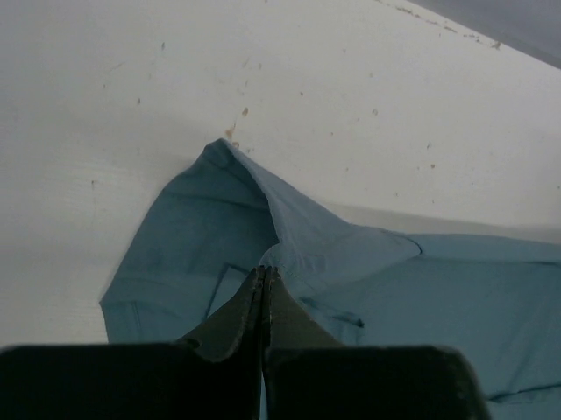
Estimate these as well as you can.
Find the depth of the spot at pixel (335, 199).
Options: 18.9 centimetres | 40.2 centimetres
40.2 centimetres
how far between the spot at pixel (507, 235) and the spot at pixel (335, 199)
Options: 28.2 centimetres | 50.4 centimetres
28.2 centimetres
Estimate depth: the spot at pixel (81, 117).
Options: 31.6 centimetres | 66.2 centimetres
31.6 centimetres
